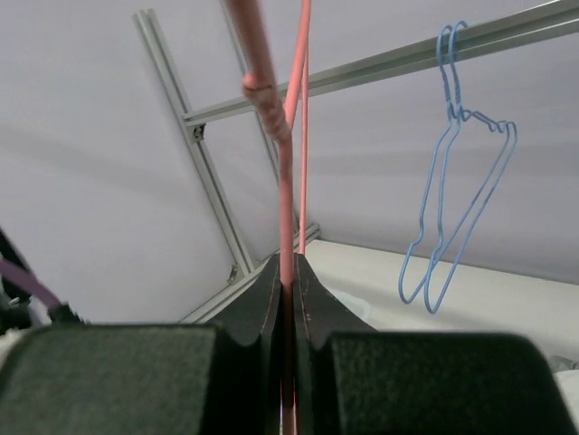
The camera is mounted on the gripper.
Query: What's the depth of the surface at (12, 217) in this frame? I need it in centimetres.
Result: 68.6 cm
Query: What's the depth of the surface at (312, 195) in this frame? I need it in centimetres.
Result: 113.5 cm
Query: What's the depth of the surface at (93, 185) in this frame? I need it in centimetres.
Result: 78.6 cm
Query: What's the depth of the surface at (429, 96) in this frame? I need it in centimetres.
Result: 73.1 cm
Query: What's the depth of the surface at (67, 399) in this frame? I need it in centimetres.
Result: 3.0 cm
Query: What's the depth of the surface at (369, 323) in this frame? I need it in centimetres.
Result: 74.3 cm
